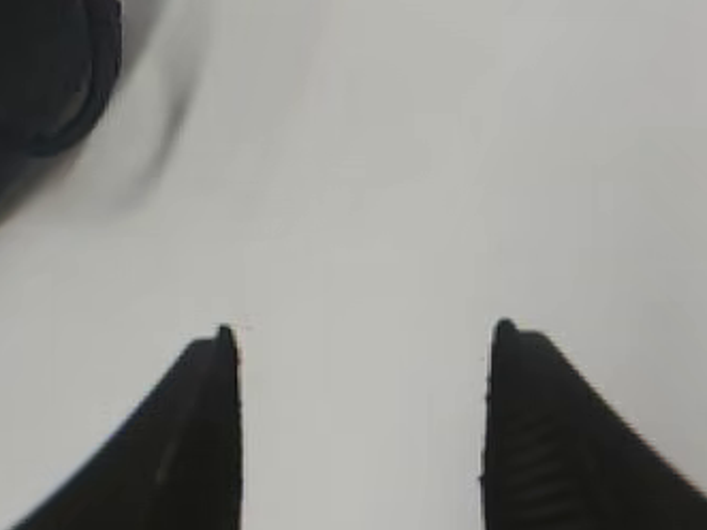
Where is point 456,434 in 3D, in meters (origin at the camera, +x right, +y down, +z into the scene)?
(0.046, 0.075, 0.472)

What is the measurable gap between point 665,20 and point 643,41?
0.069ft

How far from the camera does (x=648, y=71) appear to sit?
57.5 centimetres

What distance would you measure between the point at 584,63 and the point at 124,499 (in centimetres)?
53.2

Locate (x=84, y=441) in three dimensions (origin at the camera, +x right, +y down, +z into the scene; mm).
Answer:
(-121, 79, 482)

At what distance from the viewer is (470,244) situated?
0.523m

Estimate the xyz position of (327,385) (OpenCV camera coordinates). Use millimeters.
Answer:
(-12, 55, 488)

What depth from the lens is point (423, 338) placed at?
498mm

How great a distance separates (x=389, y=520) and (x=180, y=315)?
142 mm

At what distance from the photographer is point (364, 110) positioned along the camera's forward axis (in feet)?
1.880

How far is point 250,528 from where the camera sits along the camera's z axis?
0.456 m

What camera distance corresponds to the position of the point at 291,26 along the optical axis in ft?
1.998

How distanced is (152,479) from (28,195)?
0.493 m

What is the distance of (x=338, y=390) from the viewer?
19.17 inches

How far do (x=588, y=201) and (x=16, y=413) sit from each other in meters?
0.295

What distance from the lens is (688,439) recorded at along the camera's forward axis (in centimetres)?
46.5

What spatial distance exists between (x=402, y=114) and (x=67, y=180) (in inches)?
7.23

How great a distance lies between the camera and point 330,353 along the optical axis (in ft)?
1.630
